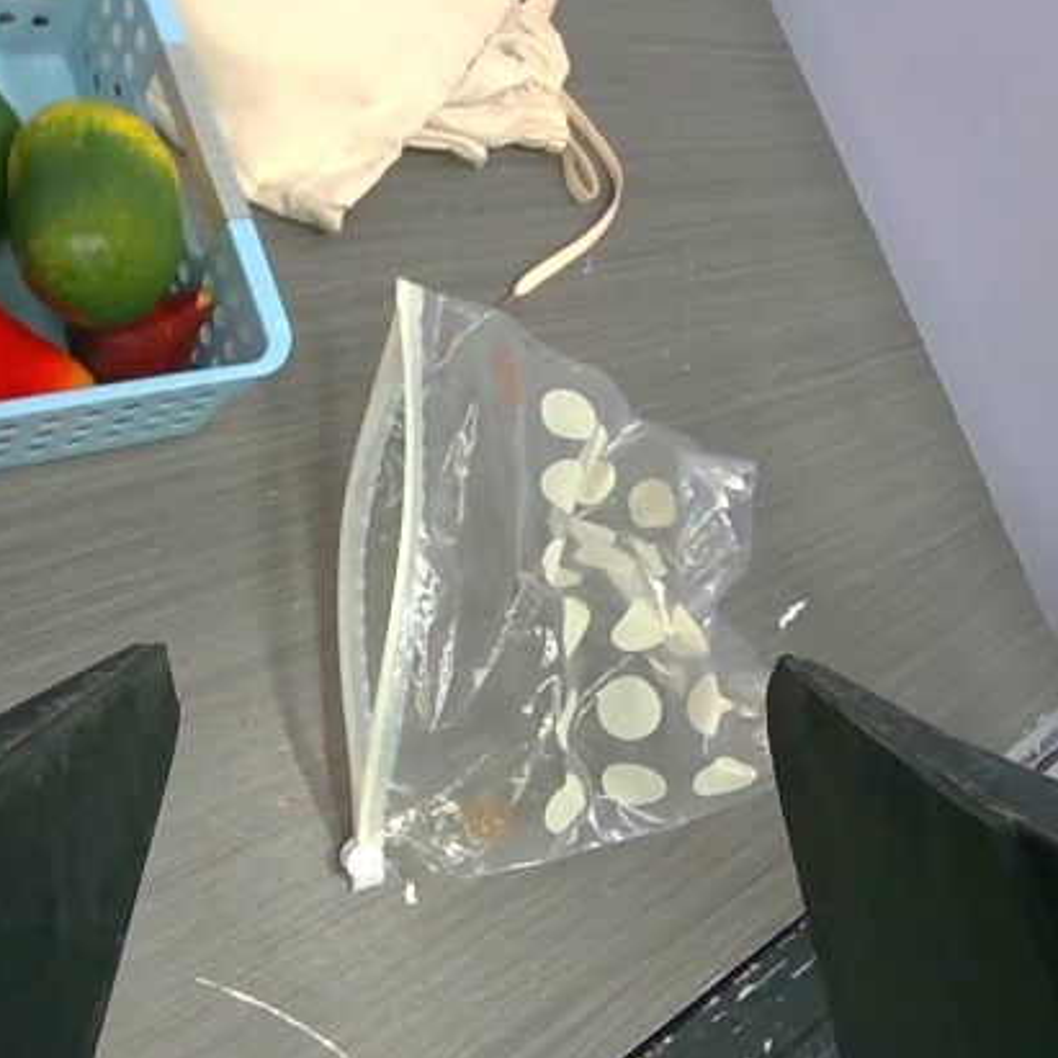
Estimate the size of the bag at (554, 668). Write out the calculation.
Physical size ≈ 22.9 cm
Opposite edges: (548, 348), (558, 855)
Apparent size = √((558 - 548)² + (855 - 348)²) = 507 px
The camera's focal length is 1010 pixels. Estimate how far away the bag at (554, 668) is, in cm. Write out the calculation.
Depth = focal length · physical size / apparent size = 1010 · 22.9 / 507 = 45.6 cm
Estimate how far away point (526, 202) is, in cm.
60.2
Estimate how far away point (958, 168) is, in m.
0.80
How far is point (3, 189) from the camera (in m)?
0.38
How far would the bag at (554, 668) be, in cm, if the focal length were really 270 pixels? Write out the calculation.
Depth = focal length · physical size / apparent size = 270 · 22.9 / 507 = 12.2 cm
